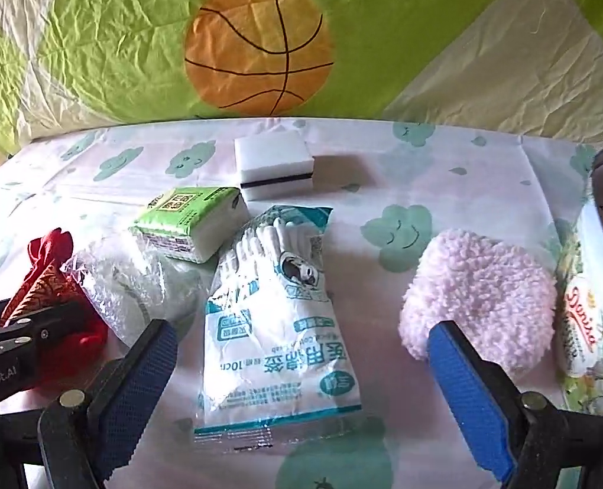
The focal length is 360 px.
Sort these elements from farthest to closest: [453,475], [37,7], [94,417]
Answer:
[37,7], [453,475], [94,417]

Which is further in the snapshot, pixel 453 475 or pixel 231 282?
pixel 231 282

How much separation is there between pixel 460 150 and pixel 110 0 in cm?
37.4

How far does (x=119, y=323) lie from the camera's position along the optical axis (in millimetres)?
162

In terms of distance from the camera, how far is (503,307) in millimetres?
138

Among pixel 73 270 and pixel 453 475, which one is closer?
pixel 453 475

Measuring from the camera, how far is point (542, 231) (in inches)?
8.04

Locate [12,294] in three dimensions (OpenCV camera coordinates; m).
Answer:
(-0.222, 0.042, 0.212)

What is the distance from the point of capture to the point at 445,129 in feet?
1.037

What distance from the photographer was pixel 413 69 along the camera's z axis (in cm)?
29.3

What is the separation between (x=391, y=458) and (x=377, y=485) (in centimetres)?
1.3

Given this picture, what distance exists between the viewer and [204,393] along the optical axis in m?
0.149

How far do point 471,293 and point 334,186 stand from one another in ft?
0.486

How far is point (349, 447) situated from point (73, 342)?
0.147m

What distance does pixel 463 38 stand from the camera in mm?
257

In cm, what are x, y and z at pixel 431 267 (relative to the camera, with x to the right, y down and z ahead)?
(5.9, 1.1, 15.9)

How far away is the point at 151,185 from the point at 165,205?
4.07 inches

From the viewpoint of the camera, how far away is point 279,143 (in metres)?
0.276

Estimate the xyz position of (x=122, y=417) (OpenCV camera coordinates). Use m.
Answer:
(-0.044, 0.043, 0.075)

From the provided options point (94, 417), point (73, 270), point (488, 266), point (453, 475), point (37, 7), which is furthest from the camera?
point (37, 7)

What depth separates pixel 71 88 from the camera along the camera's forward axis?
363 millimetres

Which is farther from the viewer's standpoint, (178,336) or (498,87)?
(498,87)

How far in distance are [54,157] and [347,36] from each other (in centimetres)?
40.1
